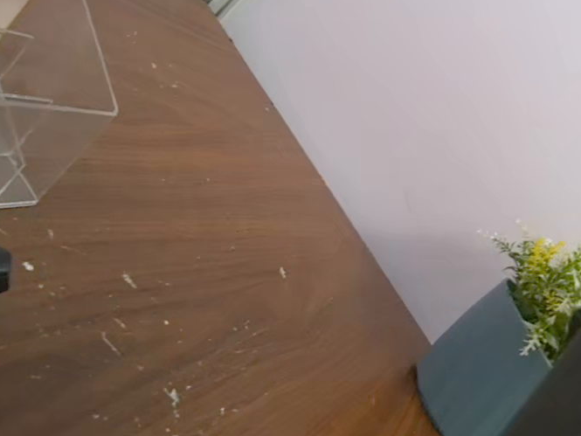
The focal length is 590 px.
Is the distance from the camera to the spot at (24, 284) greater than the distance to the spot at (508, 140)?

Nope.

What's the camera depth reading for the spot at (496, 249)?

Around 63.1 centimetres.

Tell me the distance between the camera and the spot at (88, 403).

Around 27.4 centimetres.

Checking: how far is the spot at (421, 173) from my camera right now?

Around 67.2 centimetres.

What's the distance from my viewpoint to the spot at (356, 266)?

Around 62.9 centimetres.

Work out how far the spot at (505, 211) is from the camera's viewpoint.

Around 62.8 centimetres.

